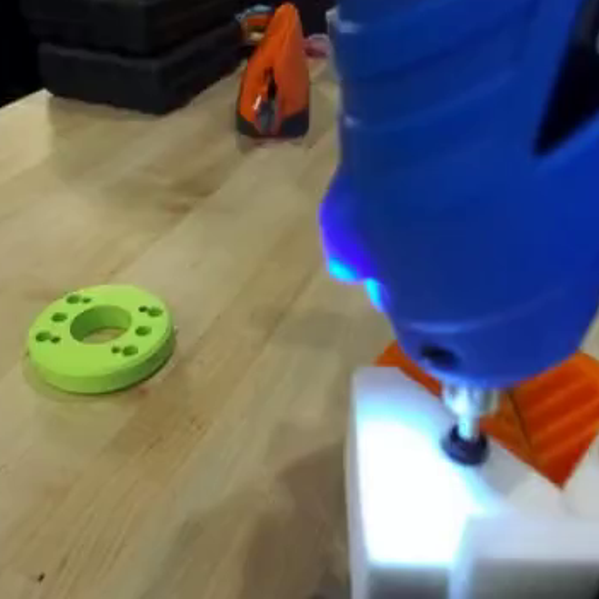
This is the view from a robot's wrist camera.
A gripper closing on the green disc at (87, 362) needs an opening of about 8.6 cm.
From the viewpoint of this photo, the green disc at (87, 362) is 37.2 cm away.
